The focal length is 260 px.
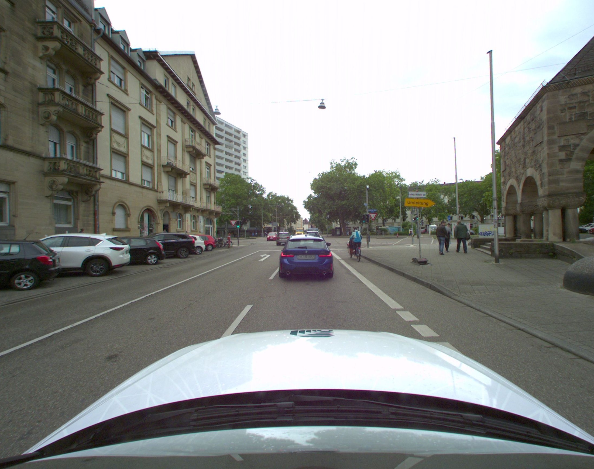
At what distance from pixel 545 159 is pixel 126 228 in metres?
26.0

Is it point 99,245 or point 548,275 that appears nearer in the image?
point 548,275

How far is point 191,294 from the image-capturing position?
7.02 metres

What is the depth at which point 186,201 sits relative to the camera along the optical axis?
1230 inches

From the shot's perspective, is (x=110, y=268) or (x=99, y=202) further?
(x=99, y=202)

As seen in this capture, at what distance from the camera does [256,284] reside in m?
7.81

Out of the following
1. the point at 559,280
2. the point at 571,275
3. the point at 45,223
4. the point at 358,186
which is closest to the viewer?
the point at 571,275

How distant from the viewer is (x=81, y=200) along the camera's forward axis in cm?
1704

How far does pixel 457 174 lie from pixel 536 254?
32.5 feet

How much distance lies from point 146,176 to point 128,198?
3.61 metres

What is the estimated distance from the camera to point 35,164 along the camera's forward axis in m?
14.2

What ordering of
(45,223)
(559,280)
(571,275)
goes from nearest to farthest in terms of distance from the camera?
1. (571,275)
2. (559,280)
3. (45,223)

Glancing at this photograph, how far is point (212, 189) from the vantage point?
39.3 meters

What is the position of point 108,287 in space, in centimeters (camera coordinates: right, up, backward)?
(-604, -167, -873)

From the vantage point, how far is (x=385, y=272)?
31.7 ft

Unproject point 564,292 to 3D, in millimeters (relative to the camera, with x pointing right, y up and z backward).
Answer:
(5664, -1213, -5311)

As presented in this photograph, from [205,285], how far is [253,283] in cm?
147

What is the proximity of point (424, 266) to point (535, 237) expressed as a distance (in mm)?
7783

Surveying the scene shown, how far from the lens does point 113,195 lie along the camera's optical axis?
1980cm

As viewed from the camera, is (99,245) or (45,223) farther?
(45,223)

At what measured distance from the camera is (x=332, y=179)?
69880mm

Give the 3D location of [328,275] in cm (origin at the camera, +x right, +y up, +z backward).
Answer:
(100, -126, -823)

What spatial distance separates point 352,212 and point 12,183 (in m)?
72.0
